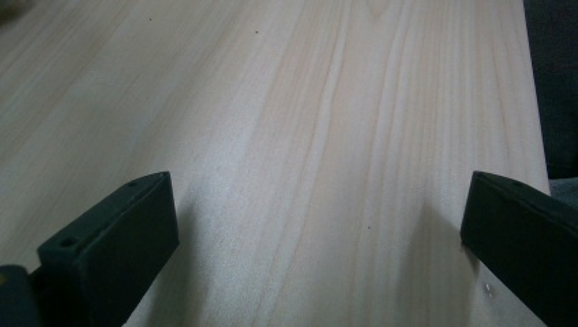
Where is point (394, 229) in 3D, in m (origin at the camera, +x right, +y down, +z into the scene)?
(0.036, 0.022, 0.100)

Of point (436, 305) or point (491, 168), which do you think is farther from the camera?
point (491, 168)

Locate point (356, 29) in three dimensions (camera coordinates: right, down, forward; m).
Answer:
(0.033, -0.066, 0.143)

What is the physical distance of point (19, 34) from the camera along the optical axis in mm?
139

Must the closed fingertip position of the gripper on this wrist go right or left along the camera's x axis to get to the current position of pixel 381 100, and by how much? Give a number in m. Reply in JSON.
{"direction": "right", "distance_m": 0.029}

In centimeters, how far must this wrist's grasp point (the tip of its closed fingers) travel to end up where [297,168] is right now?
0.9

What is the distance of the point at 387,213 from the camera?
10.3cm

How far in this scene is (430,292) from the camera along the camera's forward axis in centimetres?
9.2

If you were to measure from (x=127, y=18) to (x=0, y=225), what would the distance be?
0.345 feet

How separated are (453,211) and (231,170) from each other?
0.080m

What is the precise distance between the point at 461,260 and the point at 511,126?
63 mm

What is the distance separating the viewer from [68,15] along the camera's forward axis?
0.146 m

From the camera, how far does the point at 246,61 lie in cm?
13.3

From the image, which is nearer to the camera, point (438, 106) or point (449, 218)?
point (449, 218)

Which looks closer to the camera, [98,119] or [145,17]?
[98,119]

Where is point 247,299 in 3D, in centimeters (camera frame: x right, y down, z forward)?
(-1.3, 4.1, 9.0)

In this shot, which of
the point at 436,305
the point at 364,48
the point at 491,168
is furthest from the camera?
the point at 364,48

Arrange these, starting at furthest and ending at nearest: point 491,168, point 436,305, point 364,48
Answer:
1. point 364,48
2. point 491,168
3. point 436,305

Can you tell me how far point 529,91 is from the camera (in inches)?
4.99

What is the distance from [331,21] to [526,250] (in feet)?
0.414

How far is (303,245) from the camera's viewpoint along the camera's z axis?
0.097m

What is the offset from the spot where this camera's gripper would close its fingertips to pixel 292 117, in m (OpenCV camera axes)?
(-0.008, -0.026, 0.007)

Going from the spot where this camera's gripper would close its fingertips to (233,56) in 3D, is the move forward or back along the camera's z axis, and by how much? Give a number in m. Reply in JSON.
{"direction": "forward", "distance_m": 0.021}

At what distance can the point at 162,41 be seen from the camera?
0.138m

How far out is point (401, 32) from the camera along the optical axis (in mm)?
143

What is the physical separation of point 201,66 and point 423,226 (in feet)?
0.366
